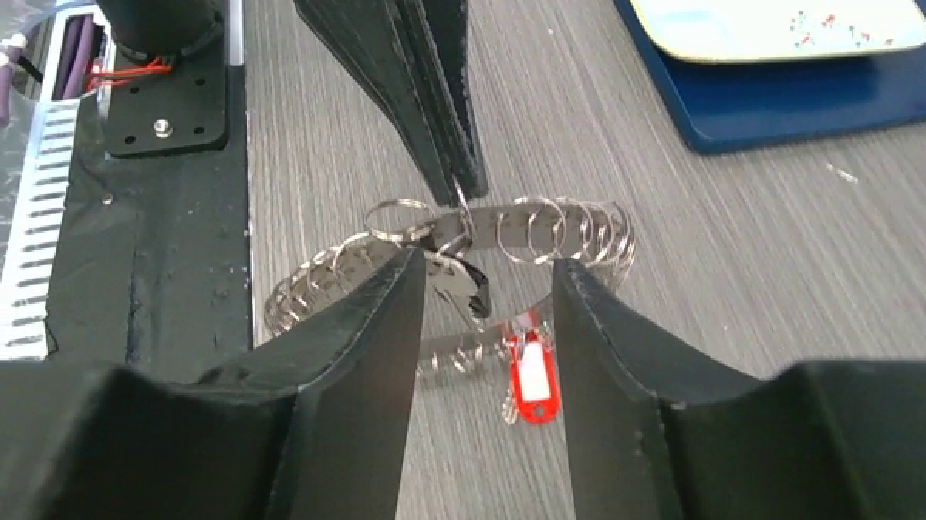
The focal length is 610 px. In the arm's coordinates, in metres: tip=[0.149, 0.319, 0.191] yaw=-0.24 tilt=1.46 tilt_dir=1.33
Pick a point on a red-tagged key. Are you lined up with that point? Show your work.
Red-tagged key: at (533, 368)
Going straight down, the gripper lands at: (468, 433)
Offset right in the image ≈ 0.031 m
Offset up in the image ≈ 0.031 m
Image right, in the arm's axes = (cos(yaw), sin(yaw)) = (cos(-0.24), sin(-0.24)) = (0.971, -0.238)
Image up, in the arm's axes = (-sin(yaw), cos(yaw)) = (0.238, 0.971)
Move = offset right × image right + offset up × image up = 0.031 × (0.971, -0.238) + 0.031 × (0.238, 0.971) = (0.037, 0.023) m
New position = tip + move = (0.149, 0.319) + (0.037, 0.023) = (0.186, 0.342) m
Distance to move = √(0.037² + 0.023²) = 0.044 m
Lined up (within 0.02 m)? 0.044 ≥ 0.02, so no
